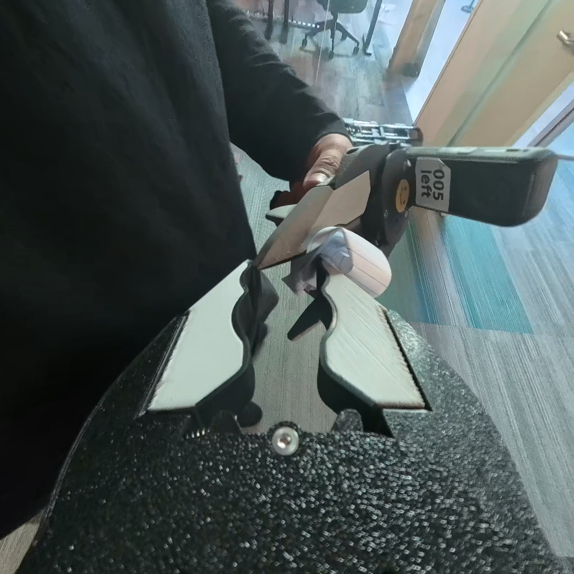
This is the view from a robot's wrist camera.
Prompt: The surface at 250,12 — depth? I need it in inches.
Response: ~121.1 in

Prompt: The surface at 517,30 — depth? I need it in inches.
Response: ~50.4 in

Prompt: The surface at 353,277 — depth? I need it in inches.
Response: ~4.8 in

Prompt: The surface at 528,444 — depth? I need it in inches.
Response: ~43.4 in

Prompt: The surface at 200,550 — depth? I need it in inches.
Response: ~1.5 in

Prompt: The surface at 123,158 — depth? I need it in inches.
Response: ~5.4 in

